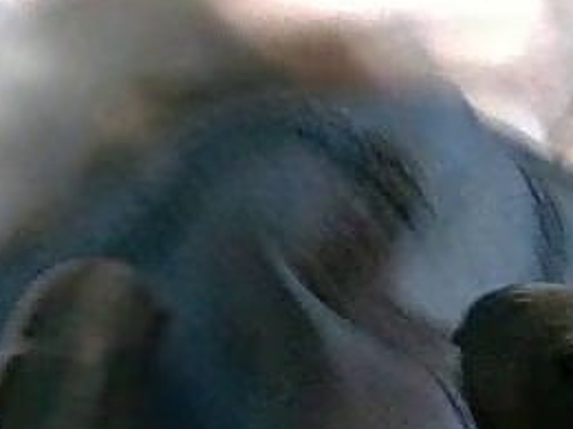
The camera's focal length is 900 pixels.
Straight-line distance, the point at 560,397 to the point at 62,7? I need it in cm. about 17.4 cm
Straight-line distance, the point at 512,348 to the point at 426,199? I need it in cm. about 10.2 cm
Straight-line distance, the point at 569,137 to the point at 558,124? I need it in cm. about 0.9 cm
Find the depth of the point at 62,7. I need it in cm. about 21.8 cm
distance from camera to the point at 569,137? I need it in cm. about 32.6 cm
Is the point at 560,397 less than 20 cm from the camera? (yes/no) yes
